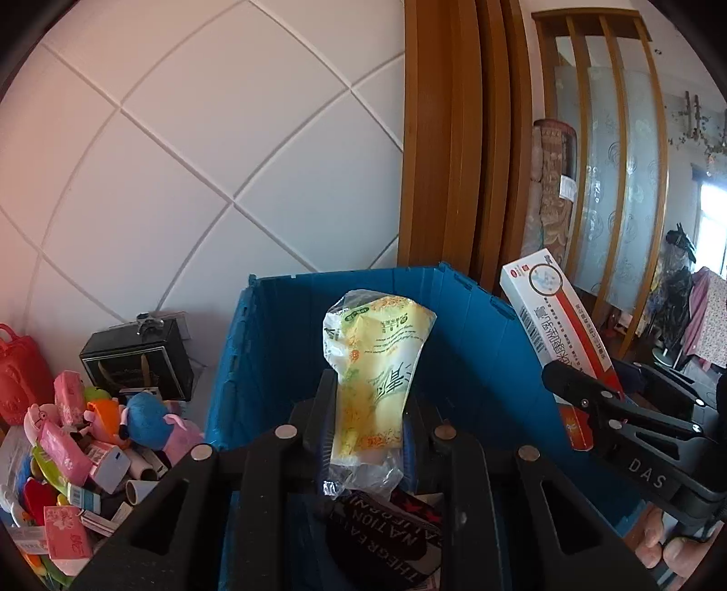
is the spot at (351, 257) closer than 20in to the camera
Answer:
No.
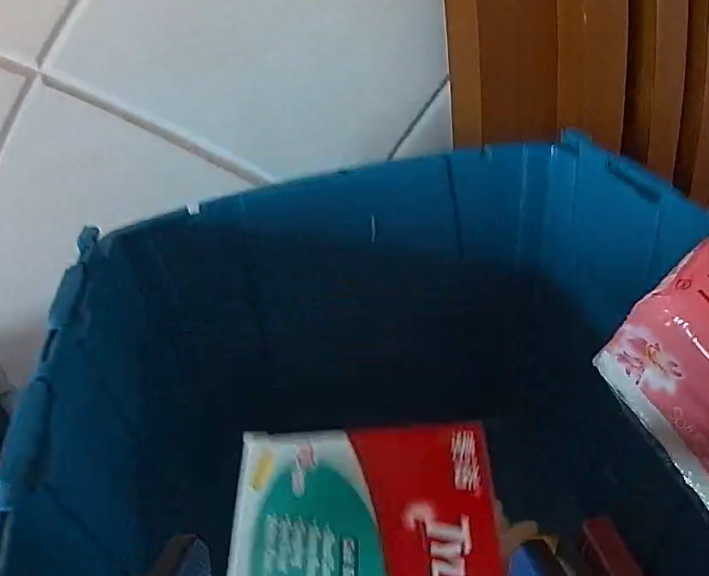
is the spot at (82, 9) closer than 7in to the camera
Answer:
No.
